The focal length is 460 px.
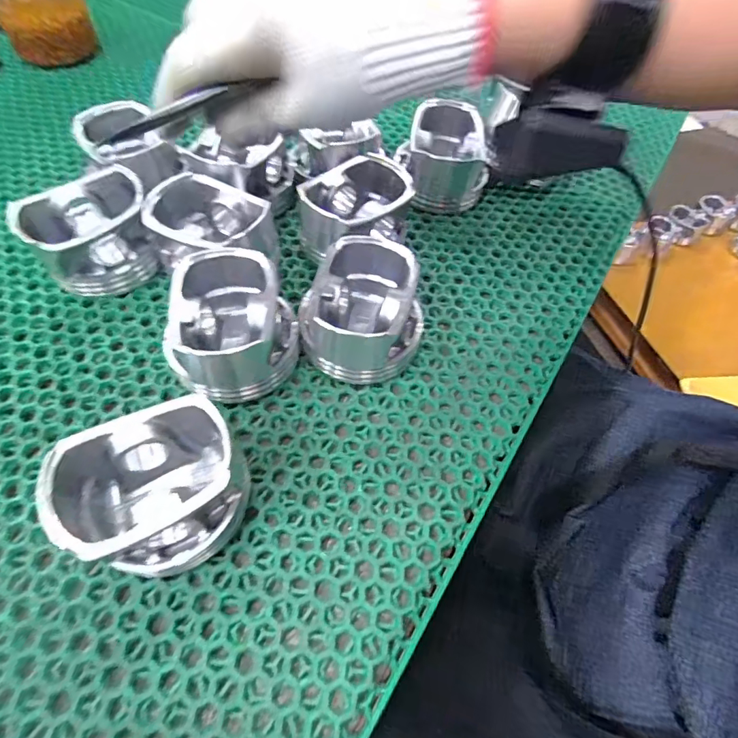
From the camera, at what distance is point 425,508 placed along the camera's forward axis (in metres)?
0.240

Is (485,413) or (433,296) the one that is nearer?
(485,413)

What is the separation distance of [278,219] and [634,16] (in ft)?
0.791

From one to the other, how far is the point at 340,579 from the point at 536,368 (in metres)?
0.172

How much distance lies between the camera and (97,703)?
0.618ft

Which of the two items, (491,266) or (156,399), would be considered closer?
(156,399)

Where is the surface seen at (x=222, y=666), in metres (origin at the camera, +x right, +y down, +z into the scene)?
(-0.063, 0.128, 0.197)

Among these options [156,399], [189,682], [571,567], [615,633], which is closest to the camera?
[189,682]

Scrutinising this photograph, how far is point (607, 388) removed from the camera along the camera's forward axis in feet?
1.471

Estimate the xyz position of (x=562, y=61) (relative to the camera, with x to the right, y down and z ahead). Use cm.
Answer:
(8.8, -14.1, 20.9)

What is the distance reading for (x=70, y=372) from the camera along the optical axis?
0.269m

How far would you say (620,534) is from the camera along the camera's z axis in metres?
0.323

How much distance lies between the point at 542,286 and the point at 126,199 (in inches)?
11.46

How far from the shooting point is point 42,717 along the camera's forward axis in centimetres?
18.4

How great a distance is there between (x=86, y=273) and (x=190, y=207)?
0.263 ft

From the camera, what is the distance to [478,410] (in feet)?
0.892

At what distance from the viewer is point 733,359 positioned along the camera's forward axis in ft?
2.726

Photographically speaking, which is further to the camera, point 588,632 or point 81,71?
point 81,71

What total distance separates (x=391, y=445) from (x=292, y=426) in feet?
0.188

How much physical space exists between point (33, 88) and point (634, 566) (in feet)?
2.096

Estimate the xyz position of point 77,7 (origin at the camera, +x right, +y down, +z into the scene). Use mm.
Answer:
(-275, -342, 432)

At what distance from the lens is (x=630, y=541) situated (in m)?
0.311

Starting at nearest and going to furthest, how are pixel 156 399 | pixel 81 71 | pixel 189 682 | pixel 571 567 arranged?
pixel 189 682 < pixel 156 399 < pixel 571 567 < pixel 81 71
